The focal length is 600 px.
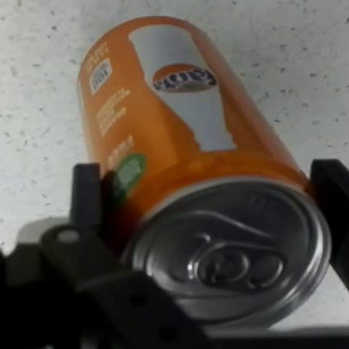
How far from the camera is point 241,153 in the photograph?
14.8 cm

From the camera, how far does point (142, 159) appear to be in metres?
0.153

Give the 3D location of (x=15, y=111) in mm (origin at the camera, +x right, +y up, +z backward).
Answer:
(-71, 28, -263)

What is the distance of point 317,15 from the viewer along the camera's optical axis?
0.911ft

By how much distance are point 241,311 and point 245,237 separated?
0.89 inches

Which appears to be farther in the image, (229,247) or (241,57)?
(241,57)

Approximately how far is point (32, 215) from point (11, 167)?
3.1 centimetres

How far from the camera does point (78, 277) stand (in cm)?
10.5

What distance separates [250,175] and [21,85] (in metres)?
0.145

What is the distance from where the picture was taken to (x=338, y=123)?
0.316m

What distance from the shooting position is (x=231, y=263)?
6.16 inches

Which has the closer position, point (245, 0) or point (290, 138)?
point (245, 0)

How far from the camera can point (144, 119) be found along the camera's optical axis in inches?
6.47

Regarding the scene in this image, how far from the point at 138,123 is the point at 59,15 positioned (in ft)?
0.334

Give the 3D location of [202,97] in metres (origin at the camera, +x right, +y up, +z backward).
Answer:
(0.007, 0.022, -0.170)

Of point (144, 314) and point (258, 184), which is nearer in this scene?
point (144, 314)

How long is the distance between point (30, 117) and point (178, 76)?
110 mm

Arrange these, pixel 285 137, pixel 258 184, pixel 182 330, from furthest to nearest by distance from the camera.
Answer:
pixel 285 137
pixel 258 184
pixel 182 330

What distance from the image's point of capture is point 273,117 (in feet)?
0.996

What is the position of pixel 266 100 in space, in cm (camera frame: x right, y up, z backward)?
(4.3, 3.6, -29.7)

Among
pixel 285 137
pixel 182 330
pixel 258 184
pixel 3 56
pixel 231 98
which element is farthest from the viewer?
pixel 285 137

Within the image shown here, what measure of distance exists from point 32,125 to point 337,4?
0.147 meters

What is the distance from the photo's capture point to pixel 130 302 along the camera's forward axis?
3.67 inches
